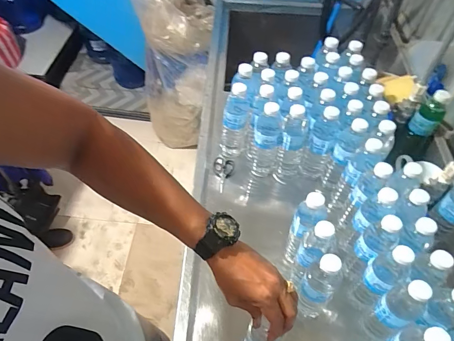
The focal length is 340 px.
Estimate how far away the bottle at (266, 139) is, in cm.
84.4
